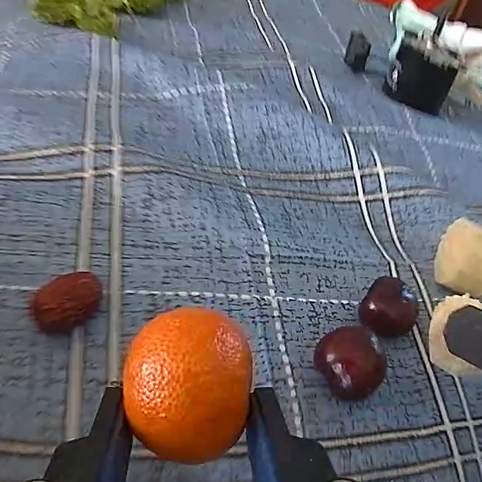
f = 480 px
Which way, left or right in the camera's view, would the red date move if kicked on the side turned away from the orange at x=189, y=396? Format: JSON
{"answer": "right"}
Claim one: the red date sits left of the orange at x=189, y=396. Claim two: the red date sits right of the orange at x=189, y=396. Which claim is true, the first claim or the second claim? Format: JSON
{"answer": "the first claim"}
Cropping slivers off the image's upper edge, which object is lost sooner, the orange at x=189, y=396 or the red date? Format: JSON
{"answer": "the red date"}
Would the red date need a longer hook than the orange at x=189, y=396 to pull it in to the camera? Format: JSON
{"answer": "yes"}
